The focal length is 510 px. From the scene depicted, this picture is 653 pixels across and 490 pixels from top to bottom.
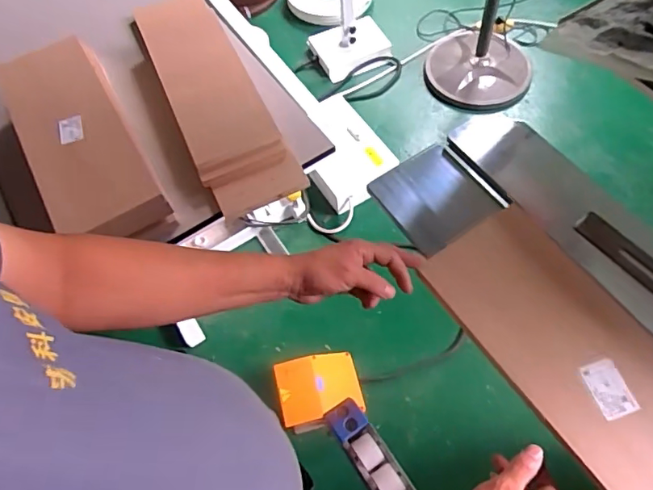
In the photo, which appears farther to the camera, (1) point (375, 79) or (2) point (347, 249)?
(1) point (375, 79)

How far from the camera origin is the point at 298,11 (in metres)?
2.161

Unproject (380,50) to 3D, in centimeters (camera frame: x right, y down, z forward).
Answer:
(22.3, -79.9, 209.6)

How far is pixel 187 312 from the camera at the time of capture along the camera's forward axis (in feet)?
1.753

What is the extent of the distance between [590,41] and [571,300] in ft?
1.028

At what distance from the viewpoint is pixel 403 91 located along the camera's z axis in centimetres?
205.2

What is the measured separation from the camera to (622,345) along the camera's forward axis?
57.5 centimetres

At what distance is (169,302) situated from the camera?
0.514 meters

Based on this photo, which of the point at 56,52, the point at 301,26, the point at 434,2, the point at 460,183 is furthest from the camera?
the point at 434,2

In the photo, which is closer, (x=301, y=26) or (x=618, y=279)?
(x=618, y=279)

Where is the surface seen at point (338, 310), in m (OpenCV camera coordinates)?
(0.040, 0.210, 1.653)

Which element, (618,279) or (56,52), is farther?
(56,52)

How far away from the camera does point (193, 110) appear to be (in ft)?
3.453

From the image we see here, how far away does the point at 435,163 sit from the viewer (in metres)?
0.749

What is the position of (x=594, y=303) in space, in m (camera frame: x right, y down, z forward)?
(0.321, 0.071, 0.603)

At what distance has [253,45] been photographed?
1213 mm

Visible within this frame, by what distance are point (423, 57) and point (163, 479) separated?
204.8 centimetres

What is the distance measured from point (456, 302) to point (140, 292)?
1.186 feet

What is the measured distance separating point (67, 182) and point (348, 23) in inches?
52.65

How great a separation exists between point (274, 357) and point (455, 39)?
1468 mm

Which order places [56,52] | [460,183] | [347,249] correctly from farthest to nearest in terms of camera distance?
[56,52], [460,183], [347,249]

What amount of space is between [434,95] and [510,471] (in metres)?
1.743

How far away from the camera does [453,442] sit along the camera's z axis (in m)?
1.406
